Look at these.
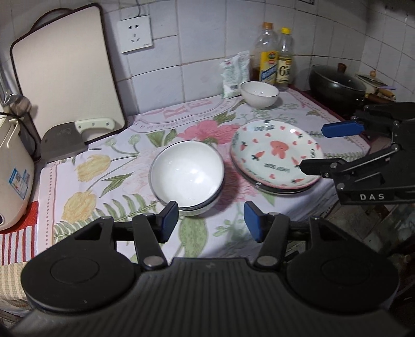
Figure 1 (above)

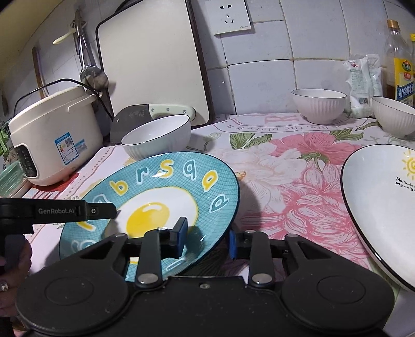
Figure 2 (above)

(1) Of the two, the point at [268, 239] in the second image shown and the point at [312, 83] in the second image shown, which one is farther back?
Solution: point at [312, 83] in the second image shown
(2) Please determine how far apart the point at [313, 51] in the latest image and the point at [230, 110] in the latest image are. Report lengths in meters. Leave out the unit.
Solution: 0.252
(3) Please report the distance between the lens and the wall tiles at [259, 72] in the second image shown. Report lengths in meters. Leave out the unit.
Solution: 0.371
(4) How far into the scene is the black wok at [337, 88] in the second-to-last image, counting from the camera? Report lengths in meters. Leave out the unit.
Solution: 0.545
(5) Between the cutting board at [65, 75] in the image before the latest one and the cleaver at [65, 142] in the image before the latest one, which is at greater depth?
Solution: cleaver
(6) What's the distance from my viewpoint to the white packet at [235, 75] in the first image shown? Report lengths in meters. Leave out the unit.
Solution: 0.570
